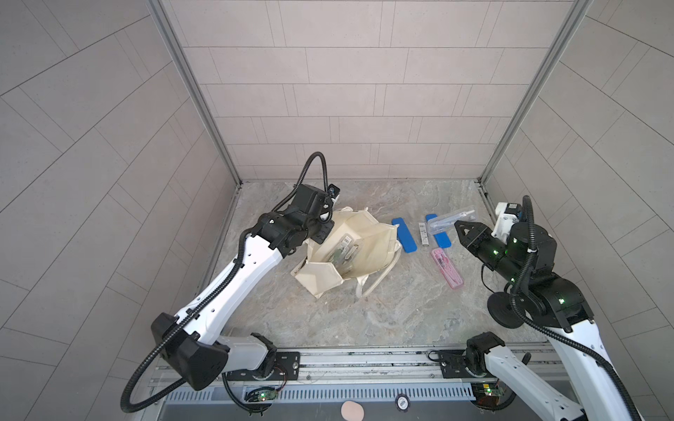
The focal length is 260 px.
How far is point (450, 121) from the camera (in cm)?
101.7
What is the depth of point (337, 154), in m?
1.138
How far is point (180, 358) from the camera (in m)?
0.359
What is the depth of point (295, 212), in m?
0.533
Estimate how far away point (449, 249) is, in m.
0.980
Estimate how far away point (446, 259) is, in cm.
94.1
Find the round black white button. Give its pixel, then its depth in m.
(402, 401), 0.682 m
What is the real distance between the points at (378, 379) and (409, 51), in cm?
98.8
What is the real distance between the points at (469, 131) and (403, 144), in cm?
26.7
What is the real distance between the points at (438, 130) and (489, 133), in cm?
21.0
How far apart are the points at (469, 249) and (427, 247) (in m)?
0.442
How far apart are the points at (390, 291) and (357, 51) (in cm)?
79.9
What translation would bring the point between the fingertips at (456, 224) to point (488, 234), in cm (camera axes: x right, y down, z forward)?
2.1, 1.2, -10.6
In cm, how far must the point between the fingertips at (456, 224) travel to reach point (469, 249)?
11.3
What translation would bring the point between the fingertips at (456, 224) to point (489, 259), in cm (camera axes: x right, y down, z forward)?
2.3, 6.3, -10.9
